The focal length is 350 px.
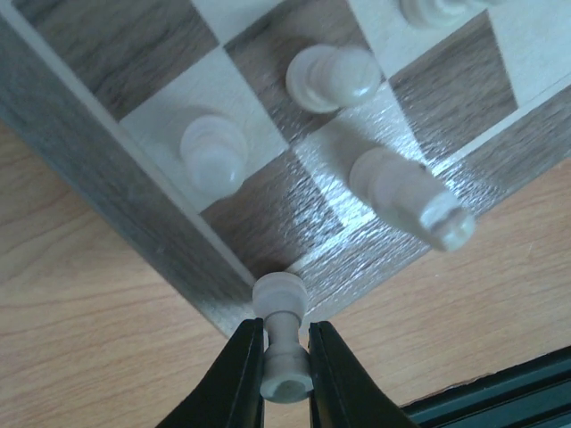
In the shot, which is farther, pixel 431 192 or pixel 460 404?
pixel 460 404

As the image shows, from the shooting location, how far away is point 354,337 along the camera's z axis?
0.155 metres

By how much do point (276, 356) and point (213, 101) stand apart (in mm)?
63

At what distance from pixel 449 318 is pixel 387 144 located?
0.344 ft

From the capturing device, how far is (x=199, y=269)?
3.99 inches

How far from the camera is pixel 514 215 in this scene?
0.477ft

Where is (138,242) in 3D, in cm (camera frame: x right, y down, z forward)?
(-3.9, 0.7, 9.5)

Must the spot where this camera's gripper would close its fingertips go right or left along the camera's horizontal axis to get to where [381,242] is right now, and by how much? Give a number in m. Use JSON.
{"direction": "right", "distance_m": 0.030}

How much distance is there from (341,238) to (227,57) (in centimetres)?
5.9

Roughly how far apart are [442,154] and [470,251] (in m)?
0.066

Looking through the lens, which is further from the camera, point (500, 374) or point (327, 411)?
point (500, 374)

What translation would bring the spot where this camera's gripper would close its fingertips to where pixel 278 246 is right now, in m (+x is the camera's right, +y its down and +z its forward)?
(-0.002, -0.026, 0.008)

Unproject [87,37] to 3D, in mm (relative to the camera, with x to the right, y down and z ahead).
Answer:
(-42, -39, 75)

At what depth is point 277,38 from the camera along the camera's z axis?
82mm

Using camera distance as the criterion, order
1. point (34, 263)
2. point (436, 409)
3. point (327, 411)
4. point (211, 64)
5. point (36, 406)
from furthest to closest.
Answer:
point (436, 409)
point (36, 406)
point (34, 263)
point (211, 64)
point (327, 411)

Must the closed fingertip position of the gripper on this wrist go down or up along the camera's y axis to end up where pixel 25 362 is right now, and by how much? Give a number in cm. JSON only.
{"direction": "down", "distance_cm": 2.1}

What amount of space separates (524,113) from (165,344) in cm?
14.8

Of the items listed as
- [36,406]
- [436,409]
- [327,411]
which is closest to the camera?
[327,411]

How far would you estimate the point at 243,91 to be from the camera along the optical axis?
8.5 cm

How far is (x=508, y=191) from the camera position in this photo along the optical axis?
0.111 metres

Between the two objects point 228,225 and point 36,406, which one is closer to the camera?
point 228,225

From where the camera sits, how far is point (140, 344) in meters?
0.137

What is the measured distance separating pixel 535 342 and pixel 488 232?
80 mm

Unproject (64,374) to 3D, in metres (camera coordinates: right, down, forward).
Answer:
(-0.086, 0.063, 0.136)

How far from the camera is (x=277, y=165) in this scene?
0.094 metres

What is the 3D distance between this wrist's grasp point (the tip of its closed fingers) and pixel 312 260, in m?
0.025

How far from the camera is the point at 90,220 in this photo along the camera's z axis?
0.377 feet
